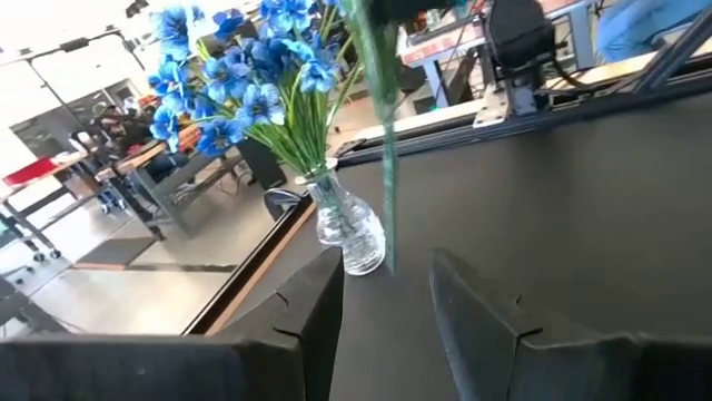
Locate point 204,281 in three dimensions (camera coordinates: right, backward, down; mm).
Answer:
(-1141, -2657, 573)

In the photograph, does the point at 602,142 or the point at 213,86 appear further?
the point at 602,142

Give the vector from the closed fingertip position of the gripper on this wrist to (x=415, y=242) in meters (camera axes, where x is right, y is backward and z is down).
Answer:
(0.058, -0.325, 0.027)

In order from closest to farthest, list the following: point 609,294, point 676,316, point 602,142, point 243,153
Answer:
point 676,316
point 609,294
point 602,142
point 243,153

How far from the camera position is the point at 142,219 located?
3.795 metres

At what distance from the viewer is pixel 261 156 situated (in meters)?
3.530

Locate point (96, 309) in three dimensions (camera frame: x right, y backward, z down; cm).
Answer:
(-226.8, -308.6, 91.1)

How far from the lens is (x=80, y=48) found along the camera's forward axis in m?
4.025

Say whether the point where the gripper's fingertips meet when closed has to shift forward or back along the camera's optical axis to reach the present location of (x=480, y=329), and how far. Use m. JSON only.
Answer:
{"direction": "back", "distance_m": 0.037}

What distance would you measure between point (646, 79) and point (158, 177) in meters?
3.946

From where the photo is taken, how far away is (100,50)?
411.4cm

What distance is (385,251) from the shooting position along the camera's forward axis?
0.439m

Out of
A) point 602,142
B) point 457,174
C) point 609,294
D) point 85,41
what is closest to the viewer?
point 609,294

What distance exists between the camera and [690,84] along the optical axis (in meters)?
0.433

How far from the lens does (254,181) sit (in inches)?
162.45

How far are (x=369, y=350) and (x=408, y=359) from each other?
41 mm

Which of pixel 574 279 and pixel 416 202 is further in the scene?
pixel 416 202

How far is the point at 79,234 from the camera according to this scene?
4.676m

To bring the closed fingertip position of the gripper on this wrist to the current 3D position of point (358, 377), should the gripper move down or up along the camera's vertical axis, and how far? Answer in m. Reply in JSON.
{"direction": "down", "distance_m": 0.131}

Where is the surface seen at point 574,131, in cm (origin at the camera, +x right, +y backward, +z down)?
(28.8, -47.8, -9.6)

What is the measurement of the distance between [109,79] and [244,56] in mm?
5023

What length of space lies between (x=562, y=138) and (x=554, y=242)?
0.668 ft

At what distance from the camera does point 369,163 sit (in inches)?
27.18

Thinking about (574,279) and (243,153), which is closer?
(574,279)

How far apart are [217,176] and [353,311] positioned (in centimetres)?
406.0

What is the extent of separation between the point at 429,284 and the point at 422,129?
384 millimetres

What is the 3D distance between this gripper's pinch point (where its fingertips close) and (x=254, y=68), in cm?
23.1
